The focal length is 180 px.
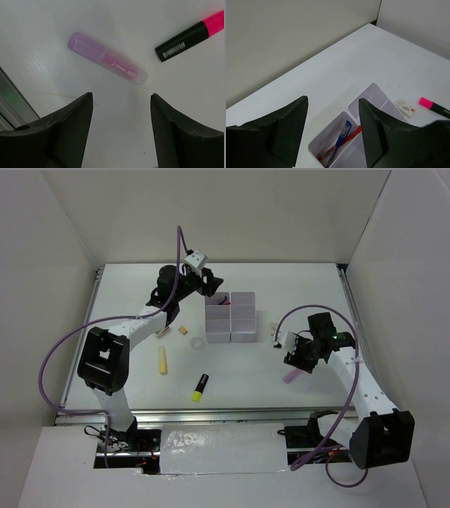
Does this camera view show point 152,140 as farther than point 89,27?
Yes

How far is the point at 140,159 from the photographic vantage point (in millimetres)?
363

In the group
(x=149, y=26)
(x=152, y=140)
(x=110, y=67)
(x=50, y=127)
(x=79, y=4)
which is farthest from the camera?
(x=152, y=140)

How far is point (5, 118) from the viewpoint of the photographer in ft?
0.877

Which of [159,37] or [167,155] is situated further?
[159,37]

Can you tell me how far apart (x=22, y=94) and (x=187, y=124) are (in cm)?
23.2

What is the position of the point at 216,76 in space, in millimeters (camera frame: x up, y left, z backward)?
(12, -177, -281)

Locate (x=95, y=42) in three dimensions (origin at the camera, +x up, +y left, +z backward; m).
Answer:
(0.054, 0.021, -0.226)

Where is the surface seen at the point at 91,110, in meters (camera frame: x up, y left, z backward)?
(-0.022, 0.017, -0.146)

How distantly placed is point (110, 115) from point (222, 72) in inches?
7.87

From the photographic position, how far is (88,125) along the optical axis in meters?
0.137

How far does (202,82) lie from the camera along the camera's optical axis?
0.931ft

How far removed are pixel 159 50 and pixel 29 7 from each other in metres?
0.165

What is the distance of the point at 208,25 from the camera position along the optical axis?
0.712ft

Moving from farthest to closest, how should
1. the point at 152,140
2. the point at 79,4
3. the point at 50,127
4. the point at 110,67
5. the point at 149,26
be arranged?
the point at 152,140 → the point at 110,67 → the point at 149,26 → the point at 79,4 → the point at 50,127

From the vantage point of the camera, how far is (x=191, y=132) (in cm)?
6.4

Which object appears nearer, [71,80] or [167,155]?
[167,155]

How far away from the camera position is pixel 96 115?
28.7 centimetres

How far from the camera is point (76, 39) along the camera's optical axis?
0.693 ft

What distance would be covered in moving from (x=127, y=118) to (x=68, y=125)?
21.4 centimetres

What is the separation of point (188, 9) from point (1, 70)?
0.826 ft

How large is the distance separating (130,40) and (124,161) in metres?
0.249

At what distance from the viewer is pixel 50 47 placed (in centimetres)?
22.2
